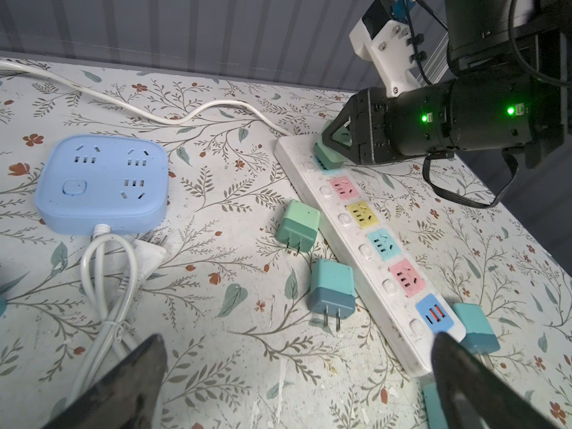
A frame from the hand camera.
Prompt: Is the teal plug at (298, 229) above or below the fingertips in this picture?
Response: In the picture, the teal plug at (298, 229) is above the fingertips.

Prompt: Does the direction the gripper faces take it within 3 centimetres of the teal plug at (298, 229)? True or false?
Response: False

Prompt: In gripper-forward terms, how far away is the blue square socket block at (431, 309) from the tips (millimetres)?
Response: The approach depth from the fingertips to the blue square socket block at (431, 309) is about 138 millimetres.

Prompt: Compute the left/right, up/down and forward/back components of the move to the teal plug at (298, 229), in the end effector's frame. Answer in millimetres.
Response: Using the gripper's own axes, the move from the fingertips to the teal plug at (298, 229) is 4 millimetres to the right, 73 millimetres down and 182 millimetres forward.

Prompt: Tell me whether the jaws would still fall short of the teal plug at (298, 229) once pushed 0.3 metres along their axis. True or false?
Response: False

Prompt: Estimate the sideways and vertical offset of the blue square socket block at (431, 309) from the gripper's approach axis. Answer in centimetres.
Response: To line the gripper up with the blue square socket block at (431, 309) in its own frame, it should move 14.2 centimetres to the right and 13.7 centimetres down.

